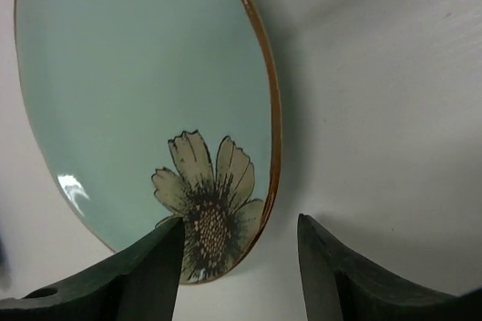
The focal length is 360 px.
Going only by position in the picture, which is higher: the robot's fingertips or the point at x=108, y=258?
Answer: In the picture, the robot's fingertips appear higher than the point at x=108, y=258.
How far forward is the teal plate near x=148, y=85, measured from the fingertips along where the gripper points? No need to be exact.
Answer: 0.08 meters more.
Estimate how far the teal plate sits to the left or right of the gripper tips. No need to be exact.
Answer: Close to 0.05 meters to the left.
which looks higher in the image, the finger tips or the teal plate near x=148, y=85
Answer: In the image, the teal plate near x=148, y=85 appears higher than the finger tips.
